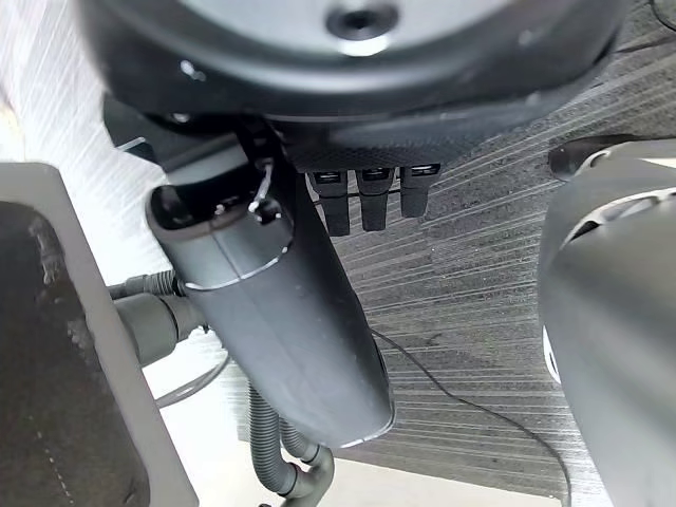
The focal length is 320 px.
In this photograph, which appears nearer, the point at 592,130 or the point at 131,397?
the point at 131,397

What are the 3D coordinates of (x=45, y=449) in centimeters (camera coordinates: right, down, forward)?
(-15.3, 9.8, 16.8)

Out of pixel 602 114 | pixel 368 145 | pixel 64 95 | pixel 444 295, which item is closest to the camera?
pixel 368 145

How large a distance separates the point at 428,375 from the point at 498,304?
0.250 meters

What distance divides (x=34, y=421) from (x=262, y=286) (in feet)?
0.642

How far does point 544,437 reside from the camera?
0.664 metres

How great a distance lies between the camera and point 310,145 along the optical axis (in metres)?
0.062

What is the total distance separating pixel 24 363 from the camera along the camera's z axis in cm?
17.4

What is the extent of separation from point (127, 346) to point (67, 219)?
0.353 feet

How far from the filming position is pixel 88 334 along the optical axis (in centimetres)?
22.3

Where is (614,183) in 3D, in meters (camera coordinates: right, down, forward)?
(0.127, -0.036, 0.144)

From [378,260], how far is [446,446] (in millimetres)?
494

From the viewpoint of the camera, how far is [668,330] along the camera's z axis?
92 millimetres

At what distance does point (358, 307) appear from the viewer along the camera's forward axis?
3.19 inches

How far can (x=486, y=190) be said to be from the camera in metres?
0.582

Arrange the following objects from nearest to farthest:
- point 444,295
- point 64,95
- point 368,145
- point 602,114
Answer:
point 368,145, point 602,114, point 444,295, point 64,95

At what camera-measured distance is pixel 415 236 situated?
0.688 meters

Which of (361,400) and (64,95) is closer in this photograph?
(361,400)

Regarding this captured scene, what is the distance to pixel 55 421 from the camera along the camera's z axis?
0.178 metres

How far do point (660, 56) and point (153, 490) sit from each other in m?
0.736

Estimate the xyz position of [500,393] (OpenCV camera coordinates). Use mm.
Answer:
(357, 280, 689)

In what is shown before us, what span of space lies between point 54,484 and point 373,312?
679 millimetres
